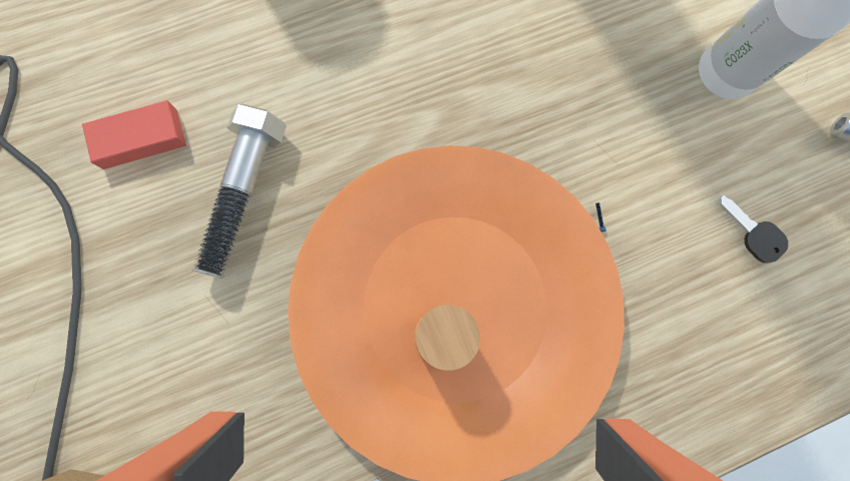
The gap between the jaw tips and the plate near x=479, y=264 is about 0.187 m.
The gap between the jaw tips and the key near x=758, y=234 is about 0.301 m.
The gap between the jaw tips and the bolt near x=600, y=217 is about 0.234 m.
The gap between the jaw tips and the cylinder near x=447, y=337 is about 0.118 m.
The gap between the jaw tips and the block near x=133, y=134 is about 0.281 m.
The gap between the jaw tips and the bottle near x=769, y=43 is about 0.312 m.
